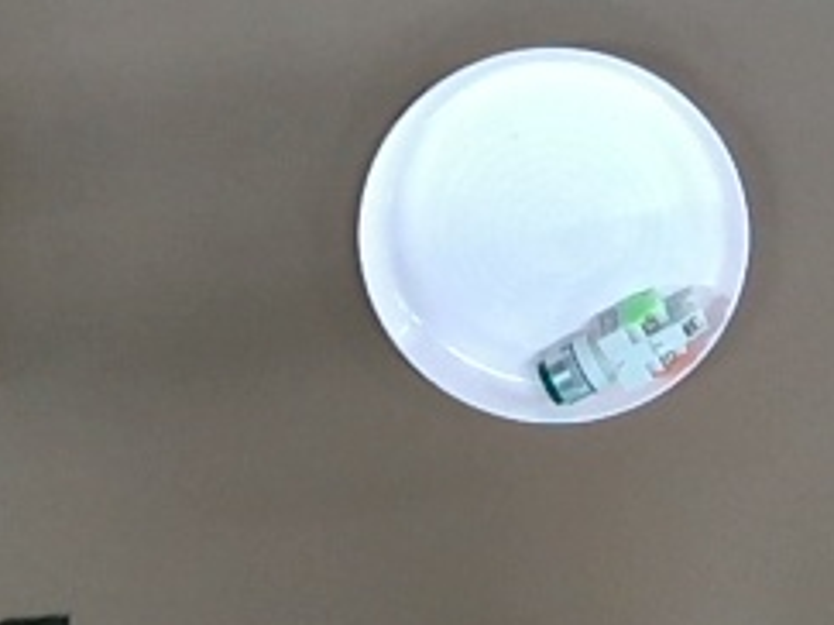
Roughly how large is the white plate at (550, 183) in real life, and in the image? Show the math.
Actual size ≈ 18.5 cm
Opposite edges: (358, 235), (746, 235)
Size in pixels = 746 - 358 = 388 px
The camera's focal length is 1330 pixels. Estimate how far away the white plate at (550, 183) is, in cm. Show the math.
Distance = focal length × actual size / size in pixels = 1330 × 18.5 / 388 = 63.4 cm
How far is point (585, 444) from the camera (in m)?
0.670
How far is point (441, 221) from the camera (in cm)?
64.3
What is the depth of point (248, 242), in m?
0.653
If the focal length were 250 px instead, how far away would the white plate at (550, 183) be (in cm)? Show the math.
Distance = focal length × actual size / size in pixels = 250 × 18.5 / 388 = 11.9 cm
